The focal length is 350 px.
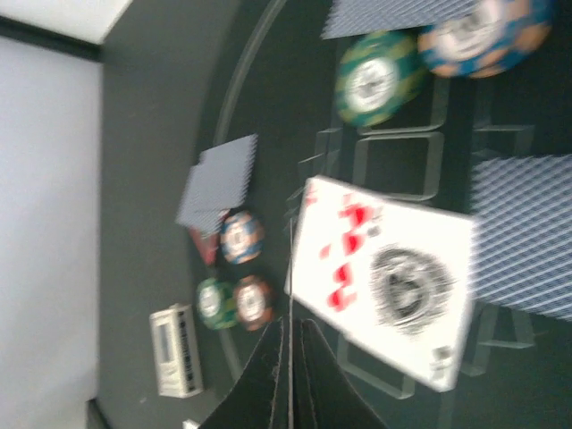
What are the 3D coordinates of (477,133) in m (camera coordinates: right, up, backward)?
(0.089, 0.037, -0.157)

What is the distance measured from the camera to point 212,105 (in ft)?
1.112

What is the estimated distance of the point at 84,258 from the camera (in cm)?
72.5

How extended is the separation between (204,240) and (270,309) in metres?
0.106

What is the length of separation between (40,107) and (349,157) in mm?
698

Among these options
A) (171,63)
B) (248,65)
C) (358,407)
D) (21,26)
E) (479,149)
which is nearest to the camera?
(358,407)

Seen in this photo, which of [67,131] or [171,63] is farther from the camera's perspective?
[67,131]

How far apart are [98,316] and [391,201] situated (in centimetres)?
66.5

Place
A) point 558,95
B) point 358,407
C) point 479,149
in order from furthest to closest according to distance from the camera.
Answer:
point 479,149, point 558,95, point 358,407

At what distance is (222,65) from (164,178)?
0.167 metres

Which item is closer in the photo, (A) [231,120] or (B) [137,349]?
(A) [231,120]

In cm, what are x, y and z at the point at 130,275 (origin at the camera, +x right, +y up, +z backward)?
(-22.8, -9.0, -52.3)

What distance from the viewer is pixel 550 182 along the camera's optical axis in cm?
13.6

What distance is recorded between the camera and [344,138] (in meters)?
0.216

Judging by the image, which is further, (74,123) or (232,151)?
(74,123)

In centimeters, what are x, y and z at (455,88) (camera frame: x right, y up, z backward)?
(8.2, 6.1, -16.5)

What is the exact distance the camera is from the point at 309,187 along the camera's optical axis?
9.34 inches

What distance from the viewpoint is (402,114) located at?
186mm

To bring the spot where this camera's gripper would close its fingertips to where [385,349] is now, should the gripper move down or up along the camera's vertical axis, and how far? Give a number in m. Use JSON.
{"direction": "down", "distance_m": 0.040}

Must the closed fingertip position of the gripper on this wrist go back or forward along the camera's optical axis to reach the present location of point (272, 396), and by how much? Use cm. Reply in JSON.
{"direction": "back", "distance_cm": 4.0}

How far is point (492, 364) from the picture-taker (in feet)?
0.501

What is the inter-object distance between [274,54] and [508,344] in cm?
23.8

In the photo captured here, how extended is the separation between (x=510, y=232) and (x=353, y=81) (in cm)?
10.5

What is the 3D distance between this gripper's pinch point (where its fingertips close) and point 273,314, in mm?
173

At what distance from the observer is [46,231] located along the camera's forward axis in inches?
26.68

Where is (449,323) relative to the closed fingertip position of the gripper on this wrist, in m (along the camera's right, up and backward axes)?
(0.077, -0.019, -0.070)

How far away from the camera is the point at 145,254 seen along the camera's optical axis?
478mm
